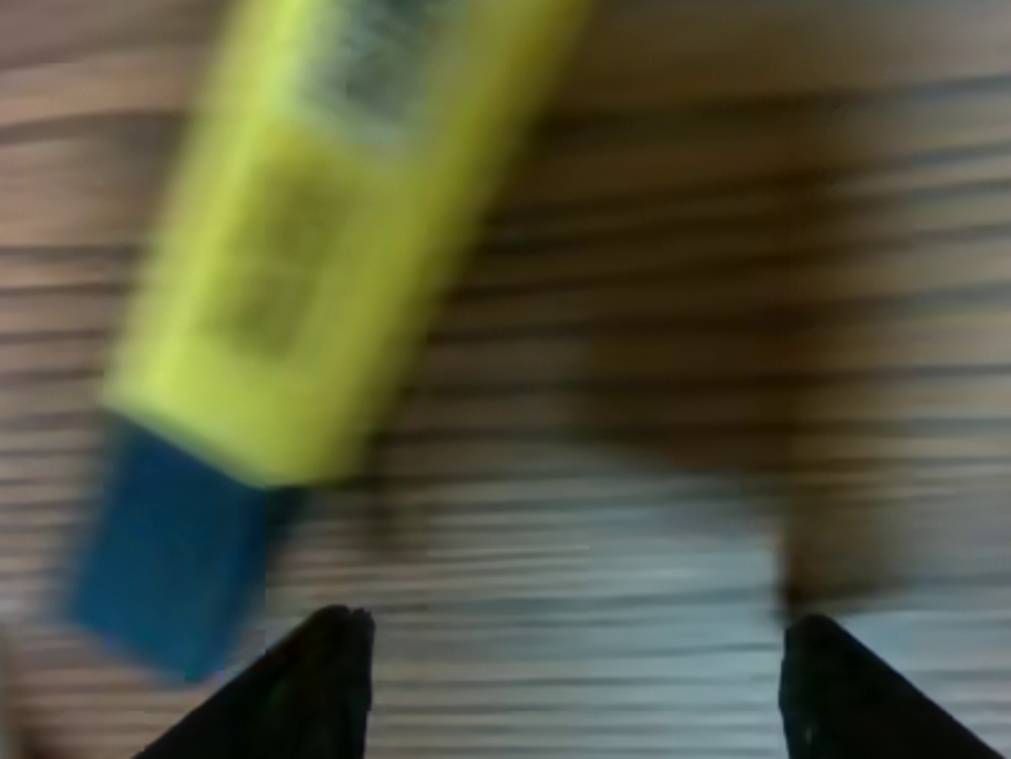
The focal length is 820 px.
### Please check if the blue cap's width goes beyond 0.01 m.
yes

